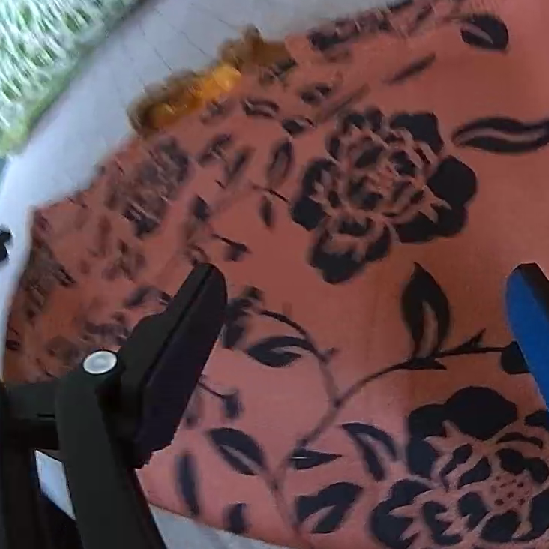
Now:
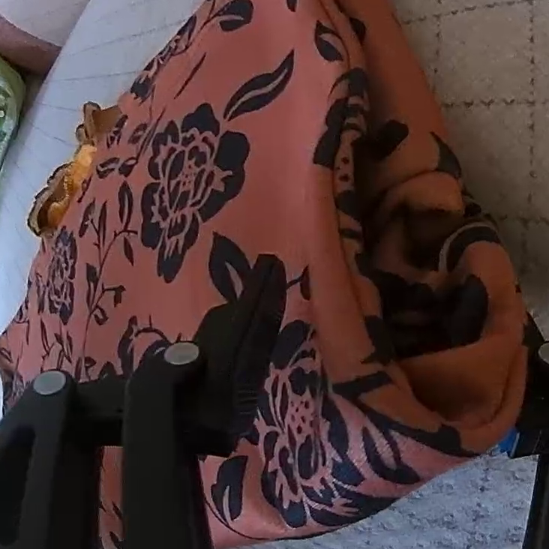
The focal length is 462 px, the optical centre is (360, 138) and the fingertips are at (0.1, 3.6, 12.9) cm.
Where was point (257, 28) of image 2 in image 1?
[514, 65]
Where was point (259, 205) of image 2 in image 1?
[480, 261]
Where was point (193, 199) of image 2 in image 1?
[387, 208]
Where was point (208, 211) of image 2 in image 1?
[409, 234]
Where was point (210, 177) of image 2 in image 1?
[418, 196]
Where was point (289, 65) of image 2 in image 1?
out of view
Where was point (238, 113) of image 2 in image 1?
[471, 145]
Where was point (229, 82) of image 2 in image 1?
[466, 104]
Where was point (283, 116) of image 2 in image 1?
[533, 181]
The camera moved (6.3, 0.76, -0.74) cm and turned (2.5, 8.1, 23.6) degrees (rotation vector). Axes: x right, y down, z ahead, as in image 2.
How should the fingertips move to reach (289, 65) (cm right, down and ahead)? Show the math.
Match in image 1: out of view, so can't triangulate
Depth by eye ≈ 14.7 cm
Right of the camera = (x − centre x) × depth ÷ focal length = (289 − 360) × 14.7 ÷ 462 = -2.3 cm
Down from the camera = (y − centre y) × depth ÷ focal length = (65 − 138) × 14.7 ÷ 462 = -2.3 cm
Offset = (right, down, depth) − fingertips = (-2.3, -2.3, 14.7) − (0.1, 3.6, 12.9) = (-2.4, -5.9, 1.8) cm
Would the fingertips close on that exact spot? no
